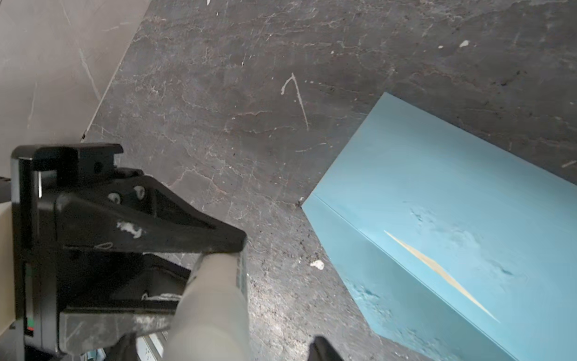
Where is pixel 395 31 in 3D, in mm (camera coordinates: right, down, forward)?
(97, -133, 321)

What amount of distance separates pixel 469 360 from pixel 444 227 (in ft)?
0.279

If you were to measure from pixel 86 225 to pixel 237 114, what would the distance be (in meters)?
0.282

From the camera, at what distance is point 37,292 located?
0.394ft

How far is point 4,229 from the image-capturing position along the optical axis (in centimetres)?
11.3

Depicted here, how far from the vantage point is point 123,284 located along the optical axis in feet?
0.486

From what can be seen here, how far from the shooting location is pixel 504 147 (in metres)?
0.272

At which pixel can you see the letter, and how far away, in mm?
(438,273), 273 mm

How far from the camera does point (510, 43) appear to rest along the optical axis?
0.926ft

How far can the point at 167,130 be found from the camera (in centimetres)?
43.4

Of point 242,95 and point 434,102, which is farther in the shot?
point 242,95

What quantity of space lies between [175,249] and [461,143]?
0.244 m

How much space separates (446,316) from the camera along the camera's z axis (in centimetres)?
26.6

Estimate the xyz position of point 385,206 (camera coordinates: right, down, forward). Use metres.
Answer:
(0.079, 0.021, 0.296)

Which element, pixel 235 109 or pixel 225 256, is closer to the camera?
pixel 225 256

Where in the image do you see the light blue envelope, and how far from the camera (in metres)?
(496, 268), 0.259 metres

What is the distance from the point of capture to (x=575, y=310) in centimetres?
24.2

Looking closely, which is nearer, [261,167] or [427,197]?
[427,197]

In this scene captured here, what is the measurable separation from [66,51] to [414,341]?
2.164 feet
